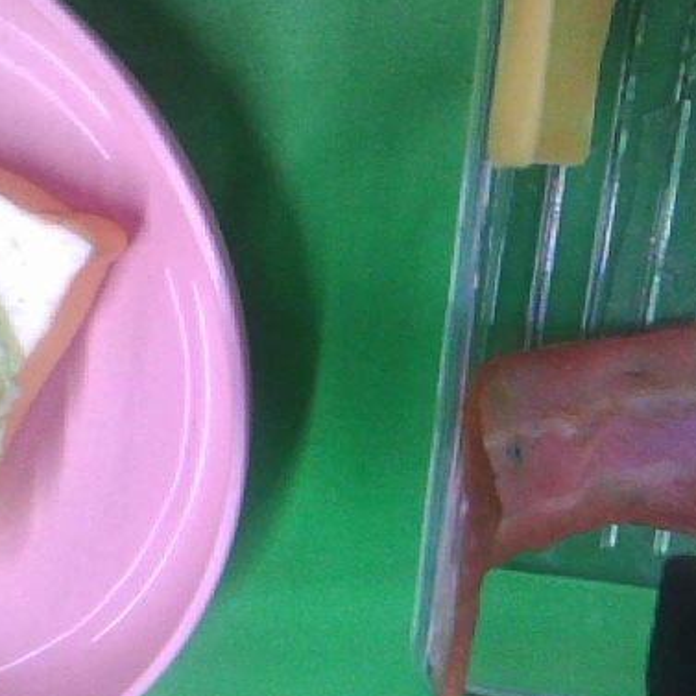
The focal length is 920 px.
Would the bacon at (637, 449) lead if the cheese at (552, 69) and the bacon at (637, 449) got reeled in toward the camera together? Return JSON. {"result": "no"}
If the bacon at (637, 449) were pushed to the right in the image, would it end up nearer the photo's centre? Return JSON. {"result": "no"}
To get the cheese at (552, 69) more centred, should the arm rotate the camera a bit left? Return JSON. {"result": "no"}
